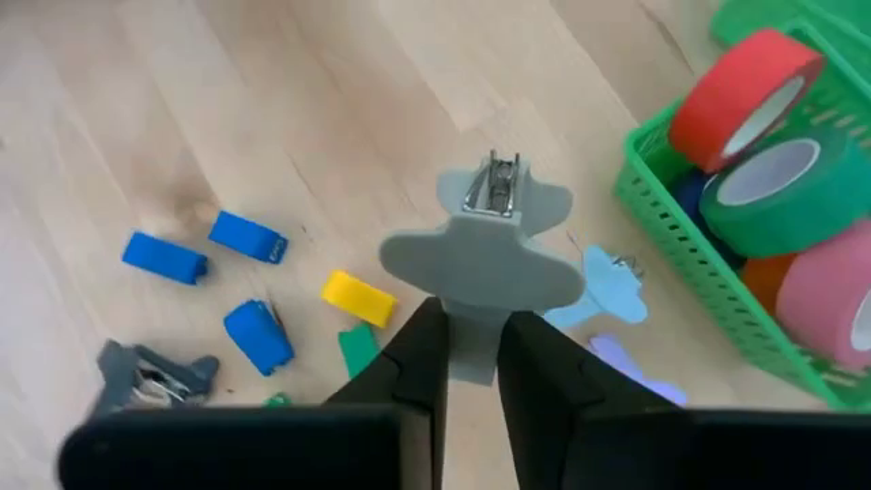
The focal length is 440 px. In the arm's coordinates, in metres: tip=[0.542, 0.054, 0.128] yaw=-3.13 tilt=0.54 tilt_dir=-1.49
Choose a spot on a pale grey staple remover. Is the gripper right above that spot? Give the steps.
Pale grey staple remover: pixel (479, 270)
Spot straight below the gripper: (476, 320)
Gap right in the image: about -0.001 m
Gap up in the image: about 0.009 m
Image right, in the arm's axes = (cos(yaw), sin(yaw)) = (cos(-3.13), sin(-3.13)) = (-1.000, -0.012)
Image up, in the arm's axes = (-sin(yaw), cos(yaw)) = (0.012, -1.000)
Move = gap right * image right + gap up * image up = -0.001 * (-1.000, -0.012) + 0.009 * (0.012, -1.000) = (0.001, -0.009) m
Target = tip + move = (0.542, 0.054) + (0.001, -0.009) = (0.543, 0.045) m
Length of the move = sqrt(0.001^2 + (-0.009)^2) = 0.009 m
Lined up (within 0.02 m)? 0.009 < 0.02, so yes
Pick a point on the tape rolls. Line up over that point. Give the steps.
Tape rolls: pixel (765, 155)
Spot straight below the gripper: (476, 320)
Gap right in the image: about 0.142 m
Gap up in the image: about 0.078 m
Image right, in the arm's axes = (cos(yaw), sin(yaw)) = (cos(-3.13), sin(-3.13)) = (-1.000, -0.012)
Image up, in the arm's axes = (-sin(yaw), cos(yaw)) = (0.012, -1.000)
Move = gap right * image right + gap up * image up = 0.142 * (-1.000, -0.012) + 0.078 * (0.012, -1.000) = (-0.141, -0.080) m
Target = tip + move = (0.542, 0.054) + (-0.141, -0.080) = (0.401, -0.026) m
Length of the move = sqrt((-0.141)^2 + (-0.080)^2) = 0.162 m
Lined up already (within 0.02 m)? 0.162 >= 0.02, so no
